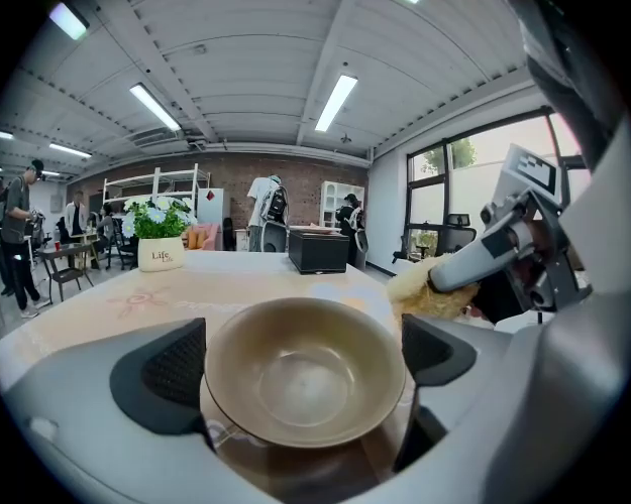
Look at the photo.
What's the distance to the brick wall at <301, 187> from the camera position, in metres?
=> 3.288 m or so.
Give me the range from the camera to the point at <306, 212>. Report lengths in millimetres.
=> 3414 mm.
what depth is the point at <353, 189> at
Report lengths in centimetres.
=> Estimated at 343.4 cm.
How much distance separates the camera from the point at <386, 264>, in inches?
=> Depth: 124.5 in.
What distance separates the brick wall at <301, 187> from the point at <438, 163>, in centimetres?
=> That's roughly 280.5 cm.
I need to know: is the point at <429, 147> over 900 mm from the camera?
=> Yes.
